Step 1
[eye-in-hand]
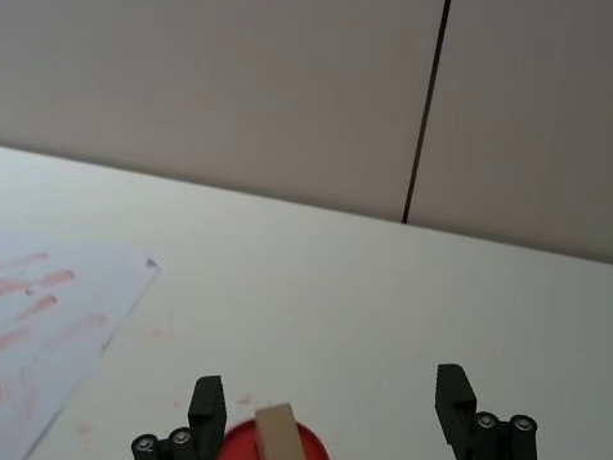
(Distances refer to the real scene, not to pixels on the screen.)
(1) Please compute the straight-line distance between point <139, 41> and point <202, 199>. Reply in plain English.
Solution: In the real scene, point <139, 41> and point <202, 199> are separated by 5.6 inches, point to point.
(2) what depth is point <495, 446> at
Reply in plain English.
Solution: The picture puts point <495, 446> at a depth of 5.5 inches.
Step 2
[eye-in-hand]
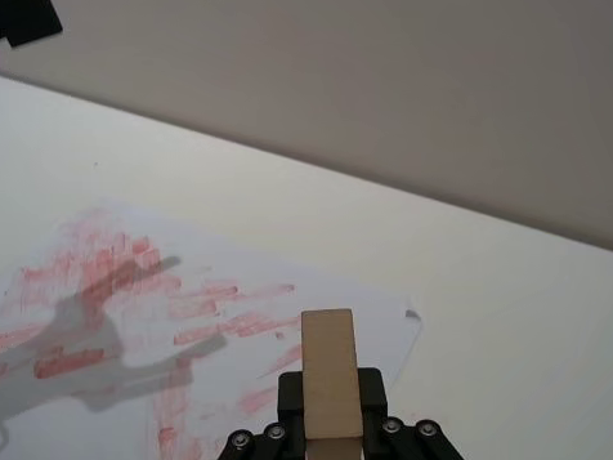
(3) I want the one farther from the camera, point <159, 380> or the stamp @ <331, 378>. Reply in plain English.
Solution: Of point <159, 380> and the stamp @ <331, 378>, the camera is farther from point <159, 380>.
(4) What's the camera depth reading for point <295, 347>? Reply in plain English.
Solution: The camera is separated from point <295, 347> by 12.3 inches.
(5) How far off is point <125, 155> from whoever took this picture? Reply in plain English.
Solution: Measured from the camera, point <125, 155> is 19.4 inches away.
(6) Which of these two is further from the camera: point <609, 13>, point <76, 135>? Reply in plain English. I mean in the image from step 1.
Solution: Between point <609, 13> and point <76, 135>, the more distant from the lens is point <76, 135>.
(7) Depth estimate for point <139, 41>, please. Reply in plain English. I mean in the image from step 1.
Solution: The scene depth at point <139, 41> is 17.2 inches.
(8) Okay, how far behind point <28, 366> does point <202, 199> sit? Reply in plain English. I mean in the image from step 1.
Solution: Along the optical axis, point <202, 199> is offset behind point <28, 366> by 5.9 inches.
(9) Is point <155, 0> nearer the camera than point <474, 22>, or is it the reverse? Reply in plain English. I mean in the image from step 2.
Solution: Between point <155, 0> and point <474, 22>, the one closer to the camera is point <474, 22>.
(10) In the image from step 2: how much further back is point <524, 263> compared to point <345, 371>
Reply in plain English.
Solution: The extra depth of point <524, 263> over point <345, 371> is 7.1 inches.
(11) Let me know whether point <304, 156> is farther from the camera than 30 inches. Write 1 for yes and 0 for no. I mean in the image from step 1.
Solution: 0
